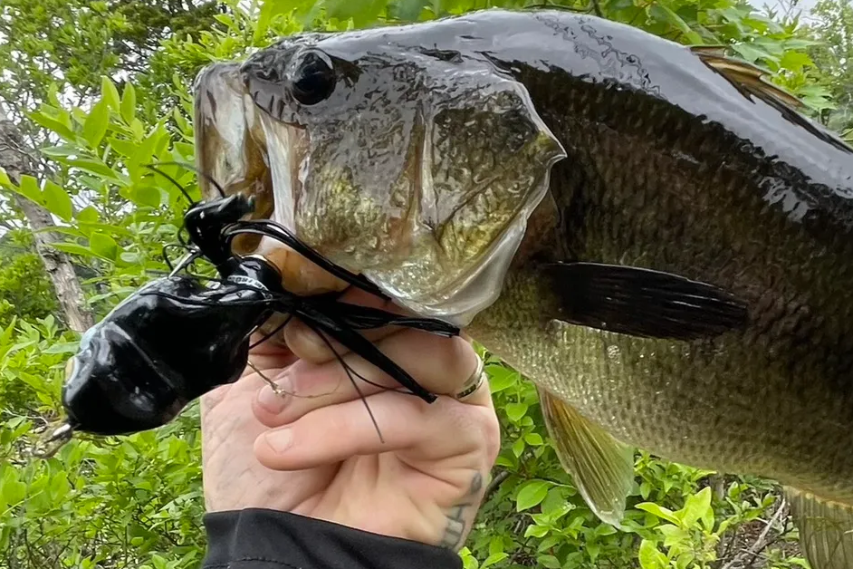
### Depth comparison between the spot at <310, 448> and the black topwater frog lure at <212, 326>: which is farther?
the spot at <310, 448>

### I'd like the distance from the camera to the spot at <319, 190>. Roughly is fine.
roughly 335mm

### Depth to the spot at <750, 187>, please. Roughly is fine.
roughly 342mm

